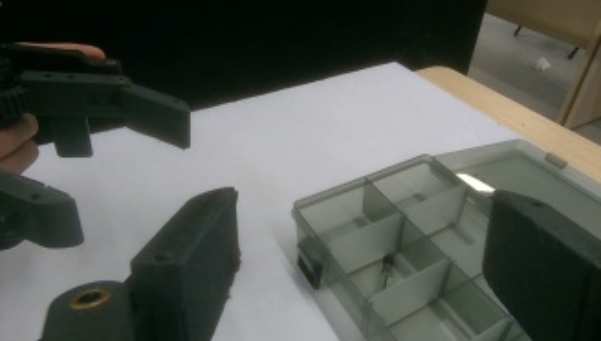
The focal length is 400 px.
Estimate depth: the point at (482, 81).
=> 203.7 cm.
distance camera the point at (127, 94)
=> 21.2 cm.
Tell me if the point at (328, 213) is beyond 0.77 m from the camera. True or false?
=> False.
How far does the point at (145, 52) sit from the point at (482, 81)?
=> 178.1 cm.
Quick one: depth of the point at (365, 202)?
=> 32.4 cm.
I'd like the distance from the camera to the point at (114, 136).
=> 45.1 cm.
